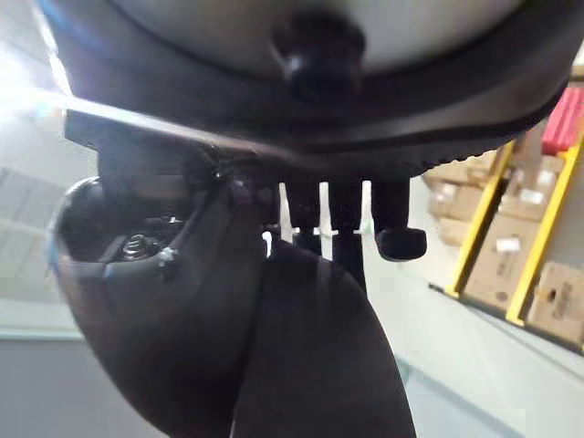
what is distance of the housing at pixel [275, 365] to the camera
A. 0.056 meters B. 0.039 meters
A. 0.056 meters
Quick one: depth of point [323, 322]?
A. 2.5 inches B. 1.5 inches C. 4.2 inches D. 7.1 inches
A. 2.5 inches
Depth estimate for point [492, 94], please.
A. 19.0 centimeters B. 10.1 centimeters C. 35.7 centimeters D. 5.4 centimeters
D. 5.4 centimeters
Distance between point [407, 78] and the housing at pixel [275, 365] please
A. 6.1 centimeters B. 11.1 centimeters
A. 6.1 centimeters
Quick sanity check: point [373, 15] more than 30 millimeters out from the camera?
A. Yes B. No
A. Yes
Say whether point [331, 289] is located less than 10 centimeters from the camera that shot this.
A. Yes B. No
A. Yes
